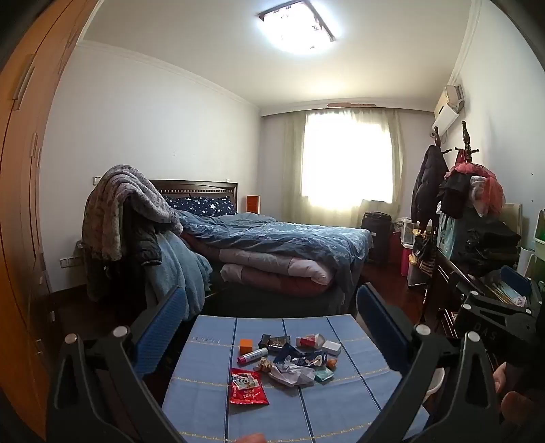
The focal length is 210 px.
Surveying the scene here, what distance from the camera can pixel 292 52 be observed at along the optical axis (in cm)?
178.5

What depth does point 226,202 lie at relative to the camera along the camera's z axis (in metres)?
2.799

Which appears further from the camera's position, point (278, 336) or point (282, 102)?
point (282, 102)

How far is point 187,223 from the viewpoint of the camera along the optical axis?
128.6cm

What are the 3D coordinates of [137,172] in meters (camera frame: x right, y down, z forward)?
(-0.562, -0.222, 0.715)

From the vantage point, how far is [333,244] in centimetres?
87.4

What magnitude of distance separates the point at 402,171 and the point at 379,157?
1.417 feet

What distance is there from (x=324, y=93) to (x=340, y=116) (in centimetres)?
49.9

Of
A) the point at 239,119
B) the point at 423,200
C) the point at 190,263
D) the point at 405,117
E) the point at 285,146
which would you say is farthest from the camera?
the point at 285,146

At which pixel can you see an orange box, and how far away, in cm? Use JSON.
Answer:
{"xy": [246, 346], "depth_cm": 50.1}

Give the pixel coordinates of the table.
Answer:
[204,402]

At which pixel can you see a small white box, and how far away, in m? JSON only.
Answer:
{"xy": [331, 348], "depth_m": 0.514}

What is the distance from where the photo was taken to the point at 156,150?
6.685 ft

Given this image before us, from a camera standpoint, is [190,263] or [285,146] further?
[285,146]

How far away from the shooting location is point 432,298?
1.163 meters

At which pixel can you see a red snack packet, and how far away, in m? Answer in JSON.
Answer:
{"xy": [248, 387], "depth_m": 0.361}

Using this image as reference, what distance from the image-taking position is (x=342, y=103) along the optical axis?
9.646 feet

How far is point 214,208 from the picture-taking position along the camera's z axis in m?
2.479

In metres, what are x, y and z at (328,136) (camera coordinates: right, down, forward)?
(0.915, -1.518, 3.213)

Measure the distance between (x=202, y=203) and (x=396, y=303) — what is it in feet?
7.822

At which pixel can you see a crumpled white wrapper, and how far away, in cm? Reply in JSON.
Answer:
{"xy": [291, 373], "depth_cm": 40.5}

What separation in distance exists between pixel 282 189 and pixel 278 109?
154.8cm
